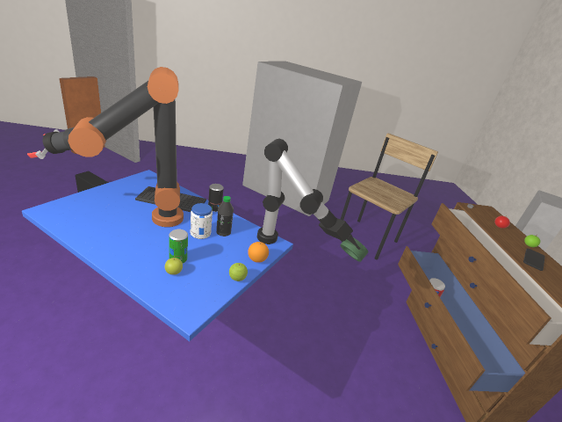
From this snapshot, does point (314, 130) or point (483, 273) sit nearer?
point (483, 273)

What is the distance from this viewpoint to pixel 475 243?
1.555m

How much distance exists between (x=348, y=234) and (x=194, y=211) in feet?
2.010

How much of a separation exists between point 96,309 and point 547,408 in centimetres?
247.8

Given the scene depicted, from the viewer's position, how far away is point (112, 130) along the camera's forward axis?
1122 mm

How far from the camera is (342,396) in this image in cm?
162.1

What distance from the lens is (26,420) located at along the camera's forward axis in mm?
1312

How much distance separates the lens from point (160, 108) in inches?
46.54

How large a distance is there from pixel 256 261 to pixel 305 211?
0.924 feet

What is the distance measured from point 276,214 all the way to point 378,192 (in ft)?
4.780

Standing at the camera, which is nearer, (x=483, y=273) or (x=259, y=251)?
(x=259, y=251)

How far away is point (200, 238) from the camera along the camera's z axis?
138.5 centimetres

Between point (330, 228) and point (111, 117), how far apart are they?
0.860 m

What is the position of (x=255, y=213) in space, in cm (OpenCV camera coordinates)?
(-22.8, 1.9, 290.6)

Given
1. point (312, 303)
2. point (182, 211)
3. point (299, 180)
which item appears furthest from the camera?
point (312, 303)

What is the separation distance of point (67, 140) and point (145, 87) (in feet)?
1.024

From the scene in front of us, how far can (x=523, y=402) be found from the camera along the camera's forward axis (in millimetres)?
1441

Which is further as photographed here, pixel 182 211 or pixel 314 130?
pixel 314 130

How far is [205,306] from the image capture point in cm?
109.7

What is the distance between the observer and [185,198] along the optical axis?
1.615 metres

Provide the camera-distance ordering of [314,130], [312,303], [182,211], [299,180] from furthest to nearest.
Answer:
[314,130] > [312,303] > [182,211] > [299,180]

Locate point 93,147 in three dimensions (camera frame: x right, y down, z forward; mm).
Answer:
(-620, -210, 1093)

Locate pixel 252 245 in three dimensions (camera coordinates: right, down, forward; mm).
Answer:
(-112, 137, 1303)
